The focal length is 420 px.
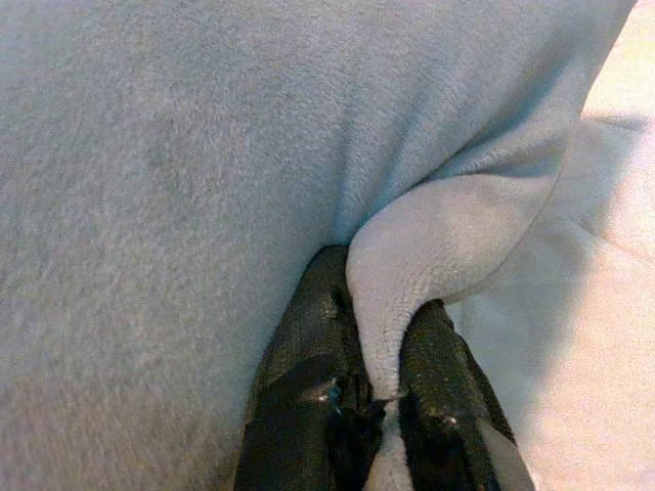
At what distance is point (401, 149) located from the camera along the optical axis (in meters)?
0.089

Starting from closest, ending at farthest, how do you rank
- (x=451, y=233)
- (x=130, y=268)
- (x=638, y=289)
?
(x=130, y=268)
(x=451, y=233)
(x=638, y=289)

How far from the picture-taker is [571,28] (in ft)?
0.357

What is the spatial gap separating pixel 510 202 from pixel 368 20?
0.055 metres

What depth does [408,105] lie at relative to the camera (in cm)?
8.7

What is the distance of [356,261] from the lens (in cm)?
7.9

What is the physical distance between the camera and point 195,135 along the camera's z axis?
6.6 centimetres

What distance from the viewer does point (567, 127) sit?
0.116 metres

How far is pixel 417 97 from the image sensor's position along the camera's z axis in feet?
0.287

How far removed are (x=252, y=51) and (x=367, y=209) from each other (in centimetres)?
3.8

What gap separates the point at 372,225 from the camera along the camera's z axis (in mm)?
88

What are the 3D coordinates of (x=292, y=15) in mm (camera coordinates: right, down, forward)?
(-6, -41, 76)

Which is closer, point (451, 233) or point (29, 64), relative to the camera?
point (29, 64)

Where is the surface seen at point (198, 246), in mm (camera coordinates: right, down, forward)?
(-20, 1, 64)

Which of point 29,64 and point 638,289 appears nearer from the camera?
point 29,64

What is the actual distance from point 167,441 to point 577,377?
189 mm

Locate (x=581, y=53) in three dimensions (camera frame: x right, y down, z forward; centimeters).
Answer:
(7.1, -5.3, 11.6)

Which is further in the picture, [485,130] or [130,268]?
[485,130]

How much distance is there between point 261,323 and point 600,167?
26.5 cm

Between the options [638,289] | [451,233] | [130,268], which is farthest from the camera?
[638,289]

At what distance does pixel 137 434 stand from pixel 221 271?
2.5cm

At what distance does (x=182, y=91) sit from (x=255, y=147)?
14mm

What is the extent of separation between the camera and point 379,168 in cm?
8.8
